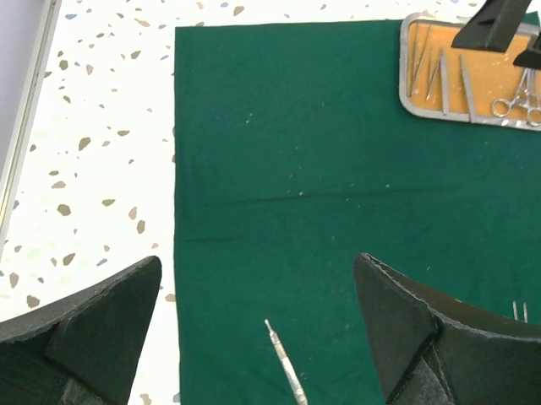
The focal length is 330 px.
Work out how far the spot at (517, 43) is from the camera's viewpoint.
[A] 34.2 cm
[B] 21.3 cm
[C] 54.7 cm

C

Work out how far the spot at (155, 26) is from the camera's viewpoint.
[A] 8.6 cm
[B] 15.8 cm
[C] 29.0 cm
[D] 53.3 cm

D

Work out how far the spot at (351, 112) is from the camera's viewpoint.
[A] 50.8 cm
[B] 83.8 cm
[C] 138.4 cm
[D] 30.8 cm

A

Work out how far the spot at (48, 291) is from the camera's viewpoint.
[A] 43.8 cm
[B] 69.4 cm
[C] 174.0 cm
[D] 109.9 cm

A

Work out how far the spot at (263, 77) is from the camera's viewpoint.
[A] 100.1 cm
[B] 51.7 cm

B

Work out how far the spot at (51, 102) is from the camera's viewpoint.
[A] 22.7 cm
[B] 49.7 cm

B

